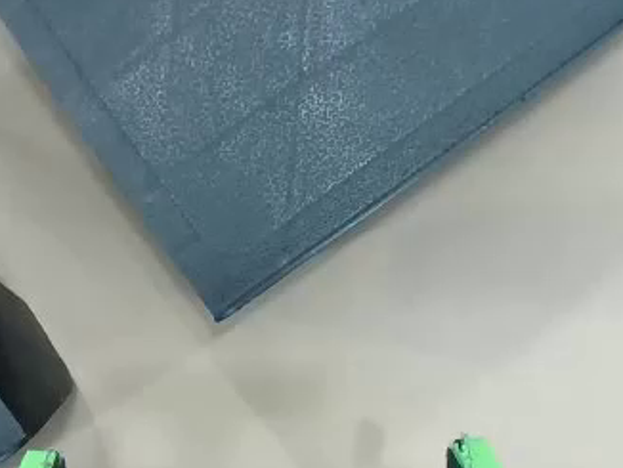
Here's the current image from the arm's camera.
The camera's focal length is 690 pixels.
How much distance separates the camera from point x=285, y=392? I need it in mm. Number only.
245
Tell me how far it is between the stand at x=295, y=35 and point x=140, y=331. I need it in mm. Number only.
125
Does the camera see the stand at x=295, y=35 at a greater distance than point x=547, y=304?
Nope
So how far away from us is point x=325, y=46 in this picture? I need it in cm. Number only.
19.3
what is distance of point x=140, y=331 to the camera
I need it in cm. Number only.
25.1
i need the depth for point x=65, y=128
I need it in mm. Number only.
265
